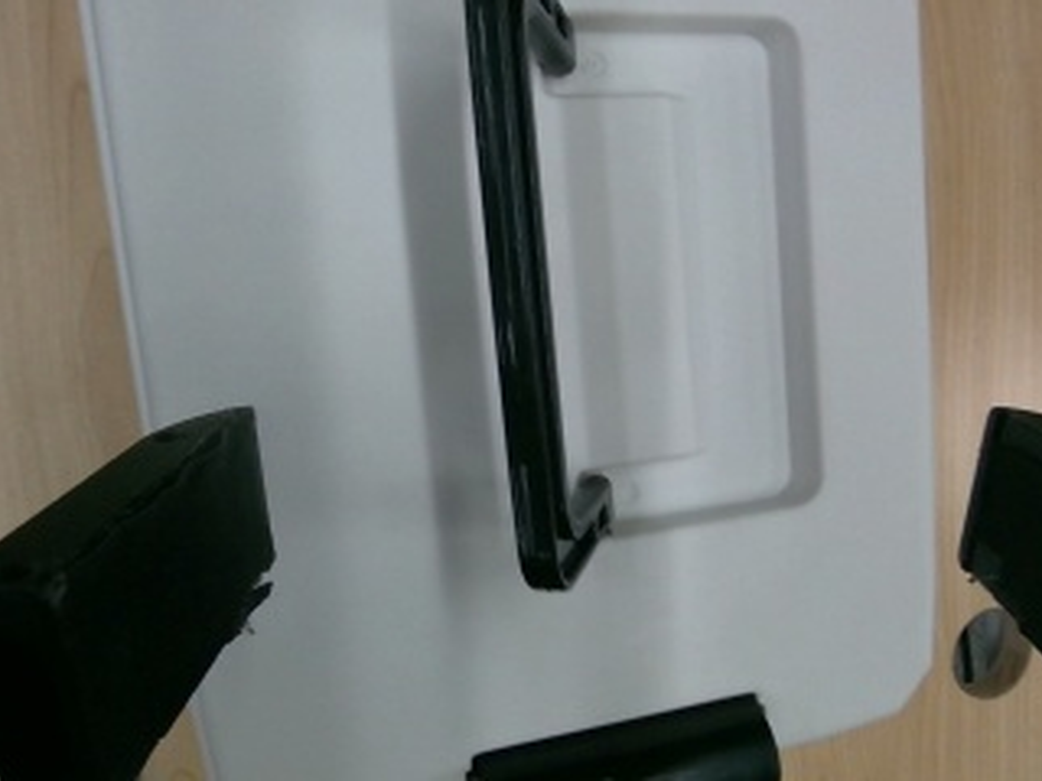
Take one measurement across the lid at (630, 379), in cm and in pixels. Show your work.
True size ≈ 16.9 cm
Edges: (146, 394), (927, 370)
Size in pixels = √((927 - 146)² + (394 - 370)²) = 781 px
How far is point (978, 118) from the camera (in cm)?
33.5
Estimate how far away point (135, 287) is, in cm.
13.0
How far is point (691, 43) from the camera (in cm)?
15.4
